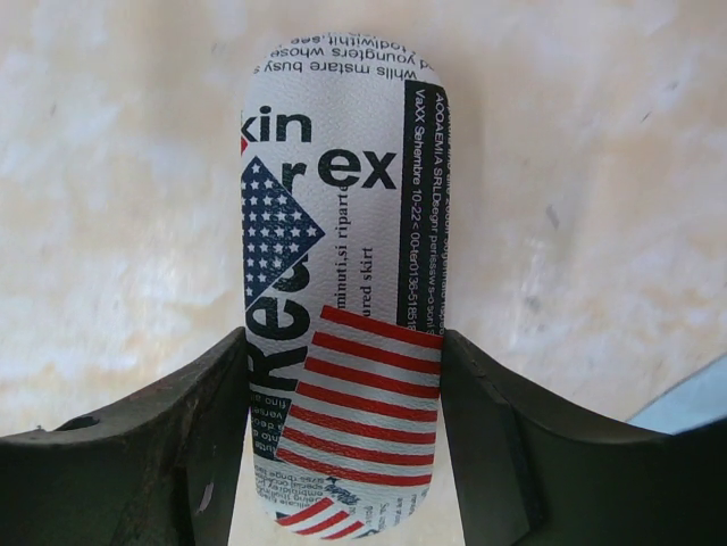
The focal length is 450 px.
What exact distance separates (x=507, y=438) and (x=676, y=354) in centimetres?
11.8

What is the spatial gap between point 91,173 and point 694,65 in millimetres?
210

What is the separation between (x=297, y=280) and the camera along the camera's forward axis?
0.119 m

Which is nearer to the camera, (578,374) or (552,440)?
(552,440)

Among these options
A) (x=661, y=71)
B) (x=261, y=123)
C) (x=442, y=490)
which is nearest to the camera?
(x=261, y=123)

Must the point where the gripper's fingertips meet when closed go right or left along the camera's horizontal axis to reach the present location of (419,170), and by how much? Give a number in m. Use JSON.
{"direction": "right", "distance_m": 0.019}

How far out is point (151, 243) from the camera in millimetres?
163

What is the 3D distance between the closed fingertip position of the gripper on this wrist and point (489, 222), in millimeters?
62

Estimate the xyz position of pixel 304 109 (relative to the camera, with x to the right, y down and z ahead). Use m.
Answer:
(-0.015, -0.043, 0.114)

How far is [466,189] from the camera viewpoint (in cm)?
15.4

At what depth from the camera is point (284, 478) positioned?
13.3cm

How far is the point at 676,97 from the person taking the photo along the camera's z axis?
0.146 meters

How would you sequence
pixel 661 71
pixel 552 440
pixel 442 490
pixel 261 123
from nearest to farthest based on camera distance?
pixel 552 440 < pixel 261 123 < pixel 661 71 < pixel 442 490

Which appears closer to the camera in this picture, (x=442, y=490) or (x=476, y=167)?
(x=476, y=167)

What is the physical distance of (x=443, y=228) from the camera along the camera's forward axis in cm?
12.6

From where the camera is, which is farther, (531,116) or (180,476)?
(531,116)

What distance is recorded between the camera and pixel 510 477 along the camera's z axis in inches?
3.15

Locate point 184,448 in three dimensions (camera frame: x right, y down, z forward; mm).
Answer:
(-32, 31, 79)

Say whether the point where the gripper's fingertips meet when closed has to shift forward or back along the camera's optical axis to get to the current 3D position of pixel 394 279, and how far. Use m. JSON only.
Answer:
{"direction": "back", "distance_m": 0.027}

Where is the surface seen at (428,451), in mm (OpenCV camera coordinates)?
(21, 55, 139)

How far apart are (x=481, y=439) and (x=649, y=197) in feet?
0.362

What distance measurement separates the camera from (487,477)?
0.305 ft

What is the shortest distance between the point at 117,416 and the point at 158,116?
116 mm

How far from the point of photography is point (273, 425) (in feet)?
0.423

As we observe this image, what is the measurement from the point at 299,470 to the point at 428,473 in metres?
0.042

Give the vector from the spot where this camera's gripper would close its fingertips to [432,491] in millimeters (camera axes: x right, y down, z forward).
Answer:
(31, 65, 26)

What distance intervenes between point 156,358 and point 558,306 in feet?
0.498
